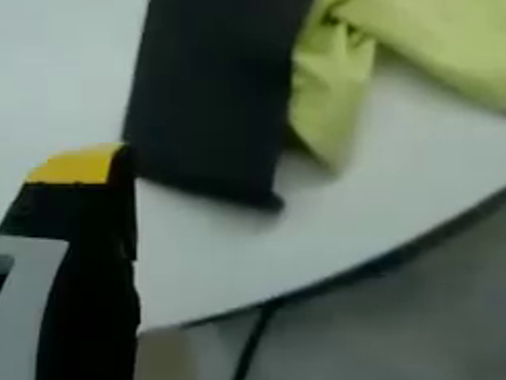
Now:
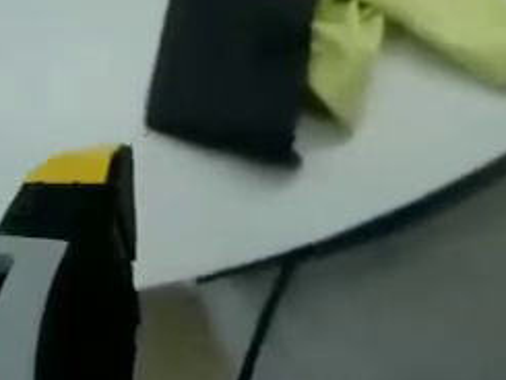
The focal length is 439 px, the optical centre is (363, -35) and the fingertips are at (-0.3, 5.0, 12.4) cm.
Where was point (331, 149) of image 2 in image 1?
[318, 188]
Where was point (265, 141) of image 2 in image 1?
[241, 187]
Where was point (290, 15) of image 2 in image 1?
[271, 41]
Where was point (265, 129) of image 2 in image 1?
[240, 176]
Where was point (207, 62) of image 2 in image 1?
[182, 98]
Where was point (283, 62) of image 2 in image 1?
[263, 98]
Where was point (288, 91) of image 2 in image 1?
[267, 131]
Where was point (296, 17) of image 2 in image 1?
[278, 43]
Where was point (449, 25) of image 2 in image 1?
[447, 46]
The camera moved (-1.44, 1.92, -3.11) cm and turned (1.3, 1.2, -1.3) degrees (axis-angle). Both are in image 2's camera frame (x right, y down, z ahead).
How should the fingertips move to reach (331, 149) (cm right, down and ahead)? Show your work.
Match in image 1: (318, 188)
Lens distortion: too large to triangulate
Depth by eye: about 25.9 cm
Right of the camera: about -2.0 cm
Down from the camera: about 11.6 cm
Offset = (right, down, depth) - fingertips = (-2.0, 11.6, 25.9) - (-0.3, 5.0, 12.4) = (-1.7, 6.6, 13.5) cm
Between the fingers? no
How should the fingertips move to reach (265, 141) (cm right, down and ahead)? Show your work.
Match in image 1: (241, 187)
Lens distortion: too large to triangulate
Depth by eye: about 22.6 cm
Right of the camera: about -5.4 cm
Down from the camera: about 9.8 cm
Offset = (right, down, depth) - fingertips = (-5.4, 9.8, 22.6) - (-0.3, 5.0, 12.4) = (-5.1, 4.8, 10.2) cm
Between the fingers? no
